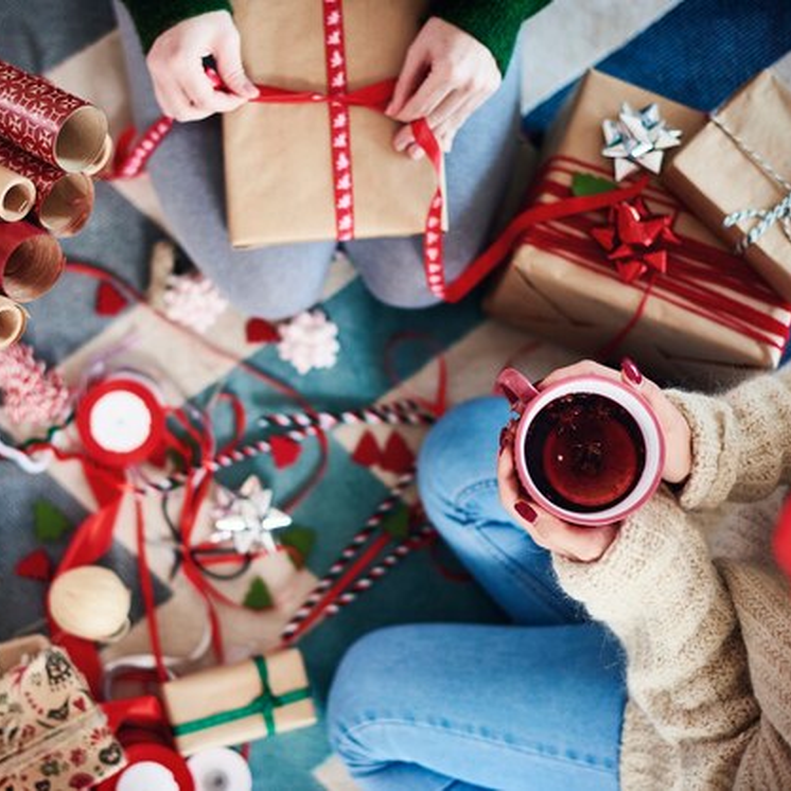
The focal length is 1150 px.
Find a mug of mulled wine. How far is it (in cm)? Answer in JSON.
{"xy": [585, 447], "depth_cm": 74.2}
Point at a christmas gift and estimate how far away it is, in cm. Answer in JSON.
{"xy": [632, 250], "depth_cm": 94.8}
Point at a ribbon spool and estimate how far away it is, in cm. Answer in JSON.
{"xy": [122, 421], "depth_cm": 106.2}
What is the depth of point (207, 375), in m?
1.134
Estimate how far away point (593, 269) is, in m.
0.964
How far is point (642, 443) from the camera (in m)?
0.722
